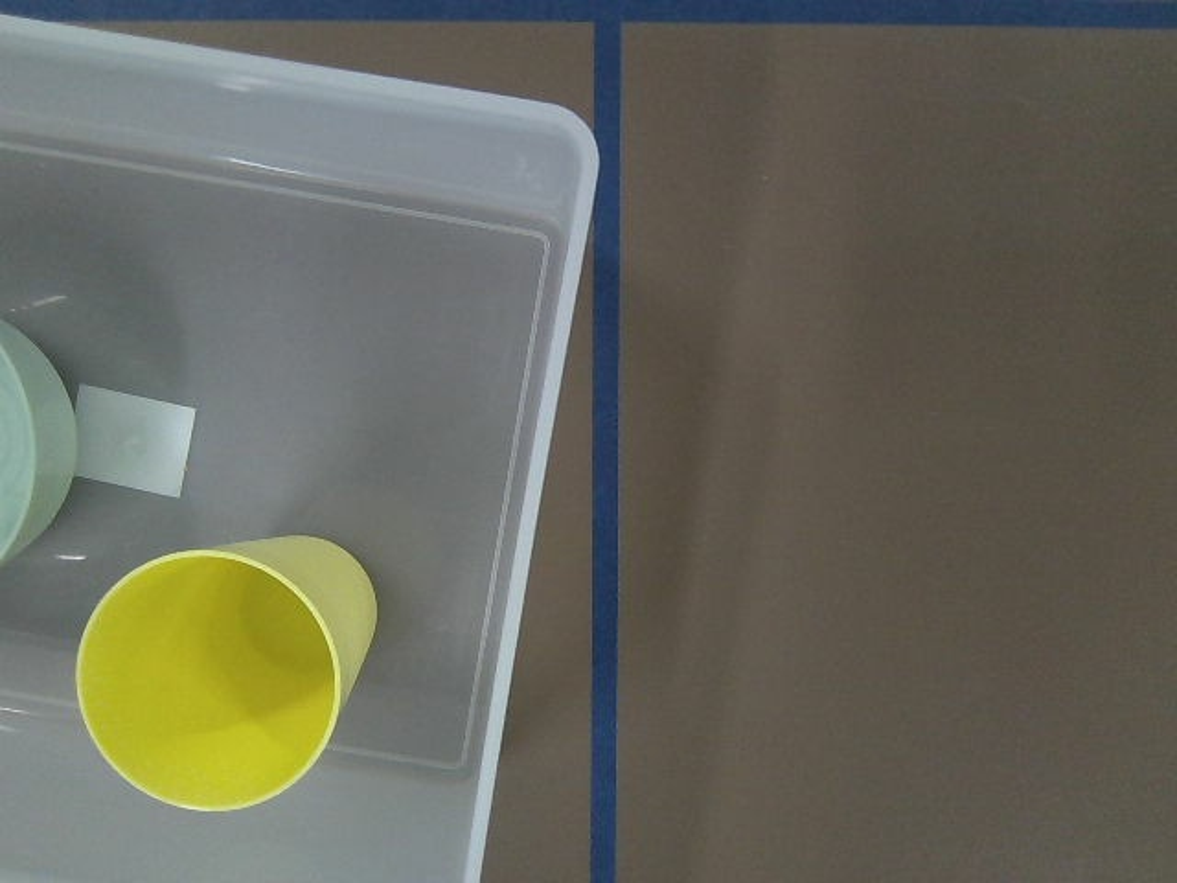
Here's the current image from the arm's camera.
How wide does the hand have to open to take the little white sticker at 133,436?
4.2 cm

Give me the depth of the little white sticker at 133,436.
32.5 cm

